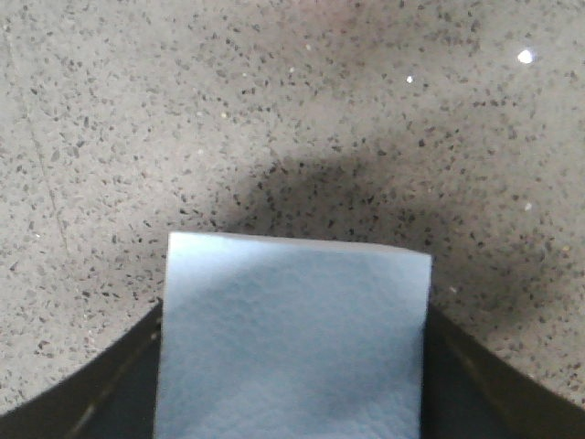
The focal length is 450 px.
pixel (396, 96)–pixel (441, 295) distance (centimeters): 7
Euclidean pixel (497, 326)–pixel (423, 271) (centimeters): 8
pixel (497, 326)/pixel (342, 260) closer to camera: pixel (342, 260)
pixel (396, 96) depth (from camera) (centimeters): 16
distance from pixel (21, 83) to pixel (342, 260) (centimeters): 14
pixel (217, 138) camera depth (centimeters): 16
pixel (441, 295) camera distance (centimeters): 16
